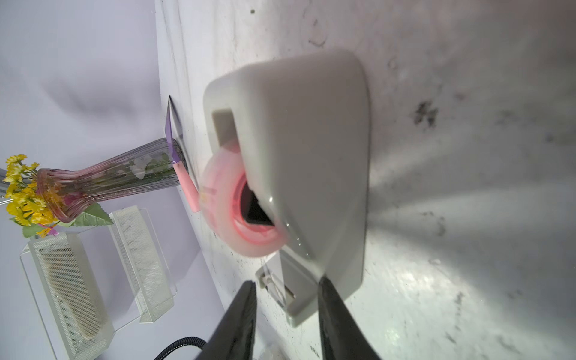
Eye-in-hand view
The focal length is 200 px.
What depth would a depth sensor at the camera report for pixel [421, 151]?
approximately 72 mm
Is pixel [112, 298] farther from the camera than pixel [277, 188], or is it the other way around?
pixel [112, 298]
dist pixel [479, 298] to pixel [61, 278]?
approximately 825 mm
Pixel [261, 43] — depth?
approximately 123 mm
Kindly provide the distance between pixel [421, 151] and pixel [403, 243].
approximately 40 mm
